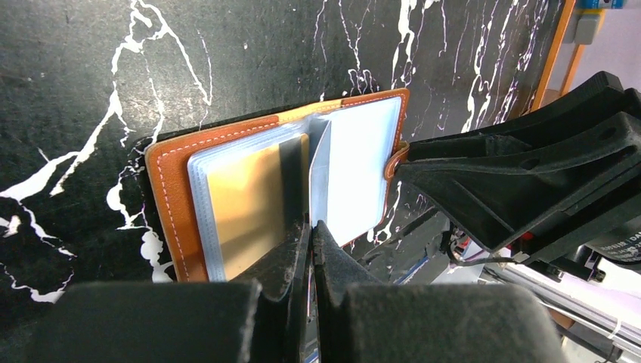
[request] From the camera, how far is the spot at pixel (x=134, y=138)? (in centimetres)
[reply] It's roughly 11.0 cm from the lens.
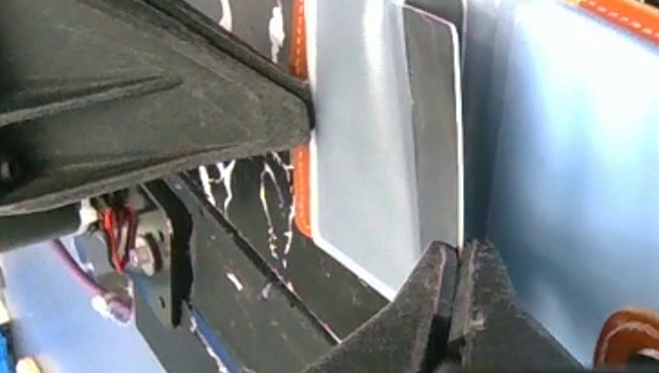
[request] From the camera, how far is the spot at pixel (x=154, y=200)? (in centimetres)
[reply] It's roughly 36.8 cm from the lens.
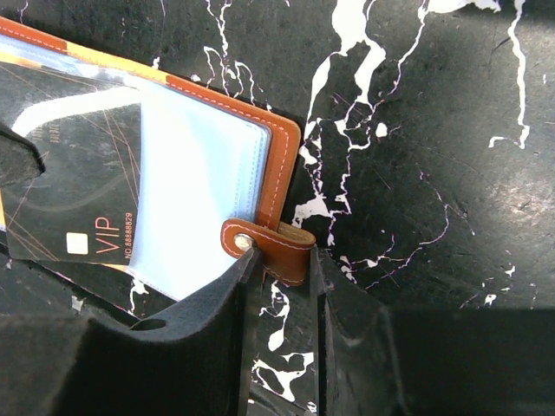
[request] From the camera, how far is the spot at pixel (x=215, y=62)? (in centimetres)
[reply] It's roughly 13.9 cm from the lens.
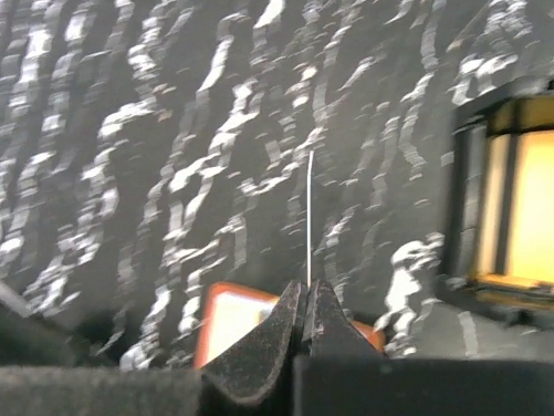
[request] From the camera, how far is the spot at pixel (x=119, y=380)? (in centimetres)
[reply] It's roughly 3.4 cm from the lens.
